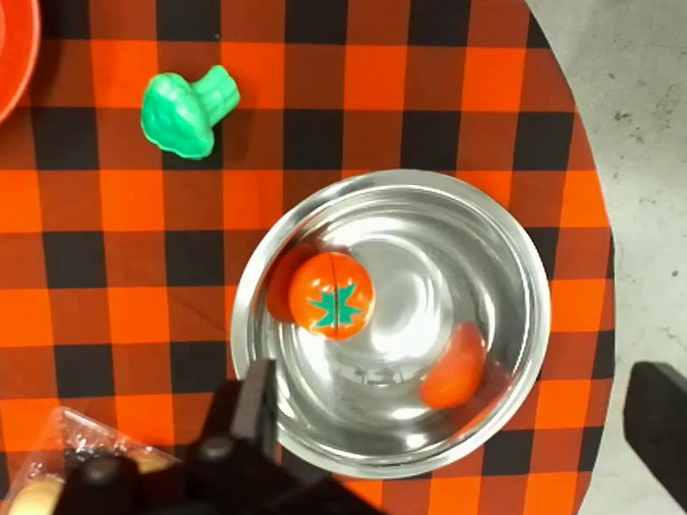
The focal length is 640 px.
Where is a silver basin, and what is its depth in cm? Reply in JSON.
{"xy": [411, 293], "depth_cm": 46.0}
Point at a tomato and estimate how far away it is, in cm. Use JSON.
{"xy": [333, 295], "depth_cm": 42.0}
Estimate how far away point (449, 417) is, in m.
0.42
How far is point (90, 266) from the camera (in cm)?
43.9
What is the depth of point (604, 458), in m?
1.41
